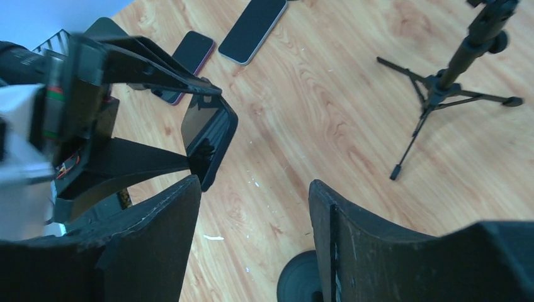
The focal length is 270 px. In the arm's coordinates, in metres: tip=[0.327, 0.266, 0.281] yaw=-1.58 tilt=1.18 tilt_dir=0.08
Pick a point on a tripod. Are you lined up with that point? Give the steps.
Tripod: at (486, 39)
Where the gripper would land if lowered vertically: (302, 213)
Offset right in the picture ≈ 0.178 m
Offset up in the picture ≈ 0.129 m
Picture right, in the arm's axes = (cos(yaw), sin(yaw)) = (cos(-1.58), sin(-1.58)) = (-0.009, -1.000)
Picture up, in the arm's axes = (-sin(yaw), cos(yaw)) = (1.000, -0.009)
Move = offset right · picture right + offset up · picture up = 0.178 · (-0.009, -1.000) + 0.129 · (1.000, -0.009) = (0.127, -0.179) m
Target = tip + move = (0.327, 0.266) + (0.127, -0.179) = (0.454, 0.087) m
Distance to move = √(0.127² + (-0.179)²) = 0.219 m
Lined up (within 0.02 m)? 0.219 ≥ 0.02, so no
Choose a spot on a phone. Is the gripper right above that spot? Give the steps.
Phone: at (260, 16)
Where the gripper would land if lowered vertically: (302, 213)
Offset right in the picture ≈ -0.061 m
Offset up in the picture ≈ 0.355 m
Picture right, in the arm's axes = (cos(yaw), sin(yaw)) = (cos(-1.58), sin(-1.58)) = (-0.009, -1.000)
Picture up, in the arm's axes = (-sin(yaw), cos(yaw)) = (1.000, -0.009)
Move = offset right · picture right + offset up · picture up = -0.061 · (-0.009, -1.000) + 0.355 · (1.000, -0.009) = (0.356, 0.058) m
Target = tip + move = (0.327, 0.266) + (0.356, 0.058) = (0.683, 0.324) m
Distance to move = √(0.356² + 0.058²) = 0.361 m
Lined up (within 0.02 m)? 0.361 ≥ 0.02, so no
